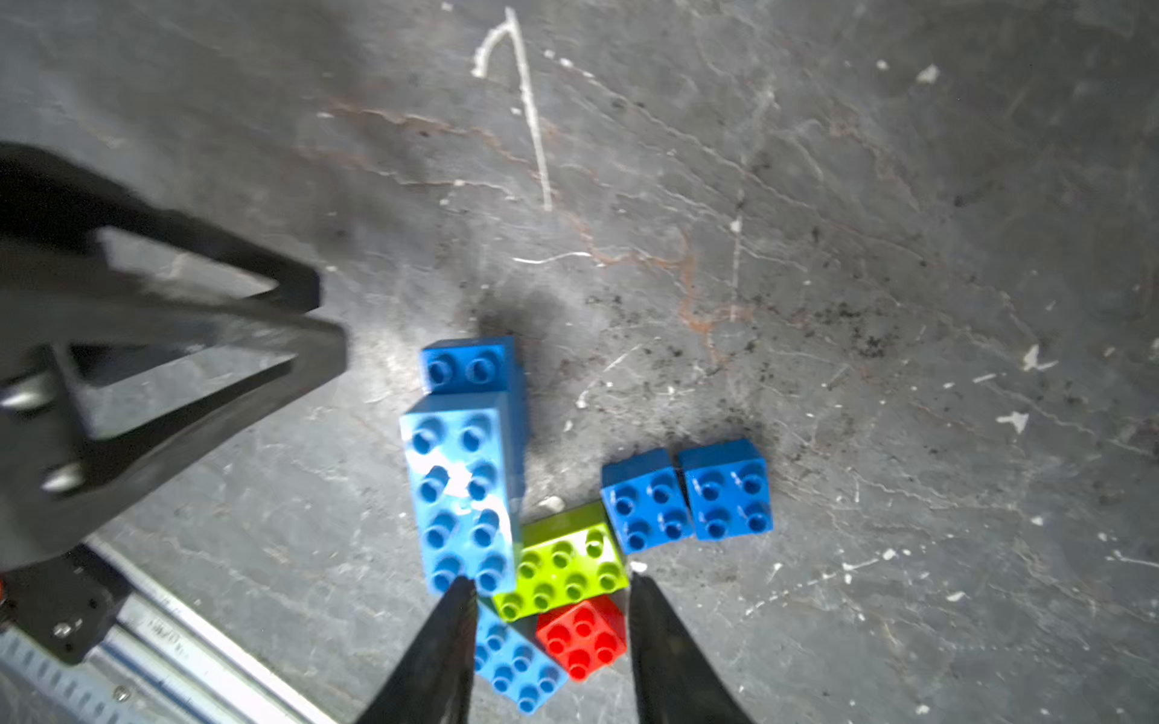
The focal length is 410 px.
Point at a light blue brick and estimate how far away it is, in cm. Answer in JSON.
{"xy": [513, 665], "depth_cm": 19.4}
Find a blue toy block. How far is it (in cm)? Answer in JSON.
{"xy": [641, 493], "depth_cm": 17.2}
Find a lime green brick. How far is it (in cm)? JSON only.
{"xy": [573, 559], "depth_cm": 18.3}
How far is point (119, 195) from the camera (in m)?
0.123
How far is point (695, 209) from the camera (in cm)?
16.3
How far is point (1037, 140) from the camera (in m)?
0.147
